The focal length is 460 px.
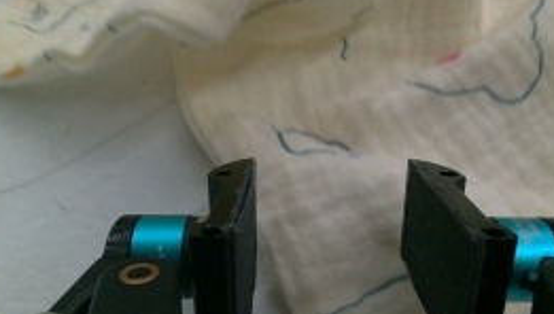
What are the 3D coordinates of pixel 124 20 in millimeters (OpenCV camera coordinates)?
(-38, -34, 118)

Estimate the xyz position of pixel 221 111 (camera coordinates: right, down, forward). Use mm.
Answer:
(-15, -12, 126)

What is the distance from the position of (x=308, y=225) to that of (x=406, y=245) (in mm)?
21

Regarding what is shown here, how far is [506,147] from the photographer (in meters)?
0.132

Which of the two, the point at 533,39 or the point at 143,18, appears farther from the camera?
the point at 533,39

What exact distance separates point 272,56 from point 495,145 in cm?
7.0

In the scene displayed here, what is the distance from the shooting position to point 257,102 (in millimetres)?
129

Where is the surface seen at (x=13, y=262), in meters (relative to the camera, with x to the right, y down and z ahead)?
(-0.065, 0.026, 0.113)

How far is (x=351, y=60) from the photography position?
147mm

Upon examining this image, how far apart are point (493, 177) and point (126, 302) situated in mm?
102

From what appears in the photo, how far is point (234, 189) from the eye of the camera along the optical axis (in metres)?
0.084

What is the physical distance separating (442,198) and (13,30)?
0.446ft

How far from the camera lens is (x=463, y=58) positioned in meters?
0.154

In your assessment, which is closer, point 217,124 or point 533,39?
point 217,124

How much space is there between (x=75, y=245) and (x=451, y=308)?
0.298 ft

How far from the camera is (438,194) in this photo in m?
0.085

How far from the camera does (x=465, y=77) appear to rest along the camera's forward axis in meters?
0.147

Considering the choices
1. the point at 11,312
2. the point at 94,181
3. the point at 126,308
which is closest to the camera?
the point at 126,308

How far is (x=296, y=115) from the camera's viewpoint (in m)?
0.130

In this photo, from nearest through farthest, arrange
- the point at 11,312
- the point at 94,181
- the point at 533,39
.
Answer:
1. the point at 11,312
2. the point at 94,181
3. the point at 533,39

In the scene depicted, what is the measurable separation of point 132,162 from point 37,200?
0.087ft

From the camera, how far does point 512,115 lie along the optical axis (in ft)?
0.465
